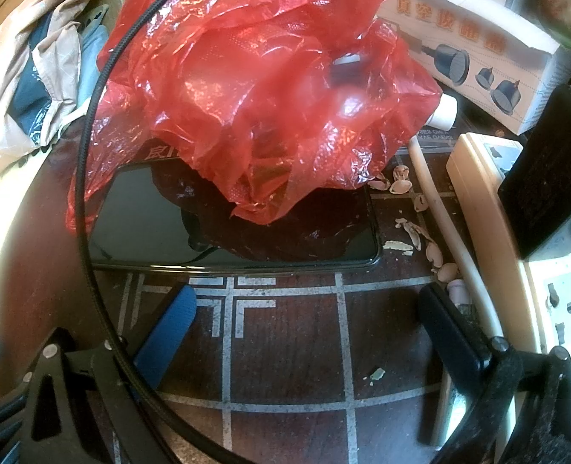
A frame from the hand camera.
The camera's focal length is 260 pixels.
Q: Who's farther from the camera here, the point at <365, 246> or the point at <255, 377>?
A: The point at <365, 246>.
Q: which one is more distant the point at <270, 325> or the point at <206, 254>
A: The point at <206, 254>.
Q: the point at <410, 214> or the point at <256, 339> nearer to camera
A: The point at <256, 339>.
